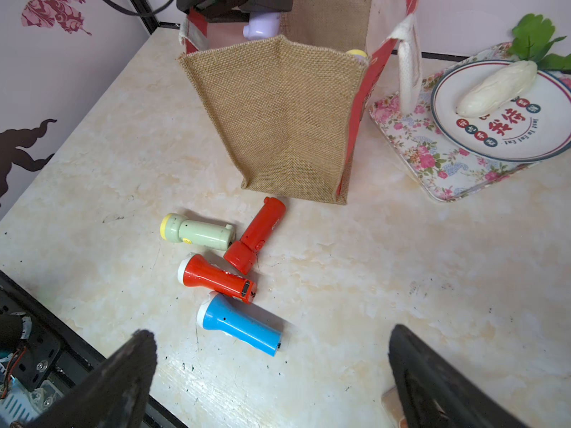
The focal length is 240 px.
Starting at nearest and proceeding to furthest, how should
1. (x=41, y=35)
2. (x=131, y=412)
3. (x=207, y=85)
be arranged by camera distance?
(x=131, y=412)
(x=207, y=85)
(x=41, y=35)

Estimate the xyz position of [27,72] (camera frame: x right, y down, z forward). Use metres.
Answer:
(-0.597, -0.305, 0.509)

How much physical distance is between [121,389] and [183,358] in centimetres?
33.0

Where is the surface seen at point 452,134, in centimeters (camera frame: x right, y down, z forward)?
(27.8, -12.4, 41.4)

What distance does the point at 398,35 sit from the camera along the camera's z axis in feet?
0.66

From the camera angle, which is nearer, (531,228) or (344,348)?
(344,348)

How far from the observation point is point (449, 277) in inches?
13.76

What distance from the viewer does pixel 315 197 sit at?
0.41 m

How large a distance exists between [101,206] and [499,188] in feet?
2.35

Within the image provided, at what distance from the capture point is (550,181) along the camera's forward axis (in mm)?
380

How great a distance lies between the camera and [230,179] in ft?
1.50

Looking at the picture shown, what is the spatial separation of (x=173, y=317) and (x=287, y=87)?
35.5cm

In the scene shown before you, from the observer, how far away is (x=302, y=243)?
393 millimetres

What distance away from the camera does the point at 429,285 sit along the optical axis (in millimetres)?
349

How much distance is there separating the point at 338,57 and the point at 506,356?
37.4cm

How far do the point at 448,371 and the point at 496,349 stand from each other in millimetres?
339

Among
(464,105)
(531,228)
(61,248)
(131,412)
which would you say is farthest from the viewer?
(61,248)

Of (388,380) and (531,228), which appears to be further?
(531,228)

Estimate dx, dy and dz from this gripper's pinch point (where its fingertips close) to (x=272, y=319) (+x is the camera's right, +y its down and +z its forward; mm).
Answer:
(-15, 97, 261)

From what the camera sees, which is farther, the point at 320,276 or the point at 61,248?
the point at 61,248

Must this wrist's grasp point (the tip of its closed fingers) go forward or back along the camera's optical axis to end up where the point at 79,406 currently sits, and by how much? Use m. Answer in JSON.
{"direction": "back", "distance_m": 0.036}

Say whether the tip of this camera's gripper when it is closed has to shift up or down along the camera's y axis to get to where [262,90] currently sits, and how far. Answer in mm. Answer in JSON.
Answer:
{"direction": "up", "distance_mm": 177}

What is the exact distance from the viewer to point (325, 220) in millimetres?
403

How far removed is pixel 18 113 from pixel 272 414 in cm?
78.8

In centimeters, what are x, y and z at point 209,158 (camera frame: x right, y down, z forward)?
(-15.7, -10.7, 48.3)

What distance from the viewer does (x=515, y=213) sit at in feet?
1.21

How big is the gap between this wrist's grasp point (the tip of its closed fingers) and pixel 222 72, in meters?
0.24
